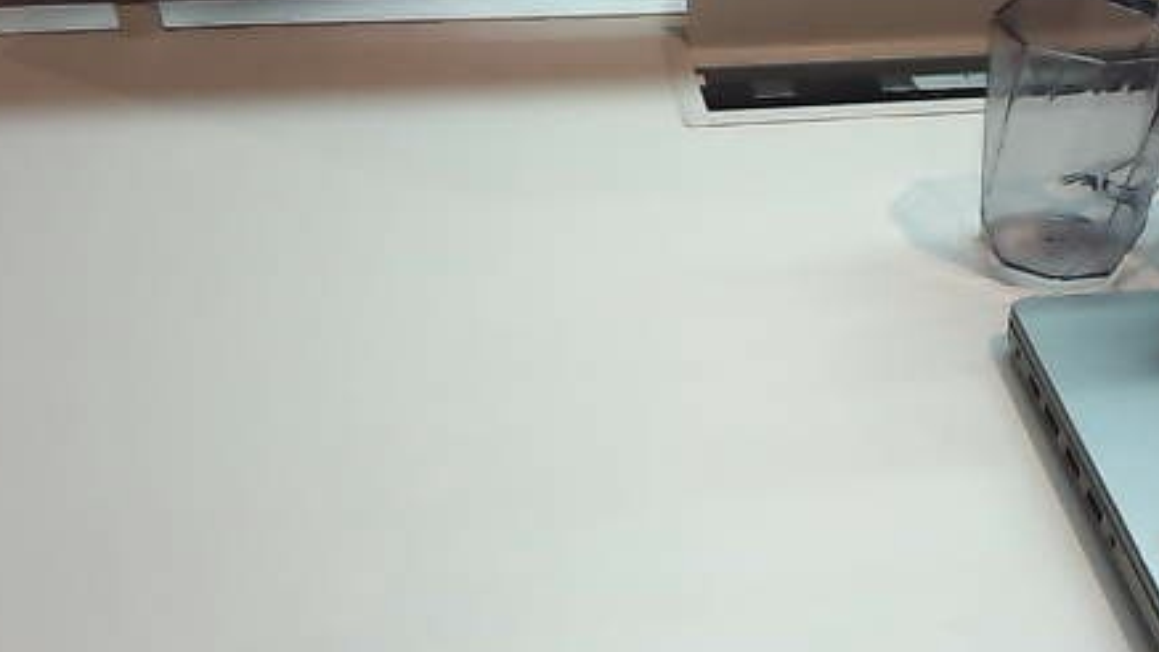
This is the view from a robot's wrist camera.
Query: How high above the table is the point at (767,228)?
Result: 0 millimeters
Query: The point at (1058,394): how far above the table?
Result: 21 millimeters
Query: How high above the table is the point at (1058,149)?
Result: 65 millimeters
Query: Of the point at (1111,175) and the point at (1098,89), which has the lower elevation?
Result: the point at (1111,175)
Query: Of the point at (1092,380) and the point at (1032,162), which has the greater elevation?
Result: the point at (1032,162)
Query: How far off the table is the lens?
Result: 287 millimeters
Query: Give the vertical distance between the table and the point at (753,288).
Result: 0 millimeters
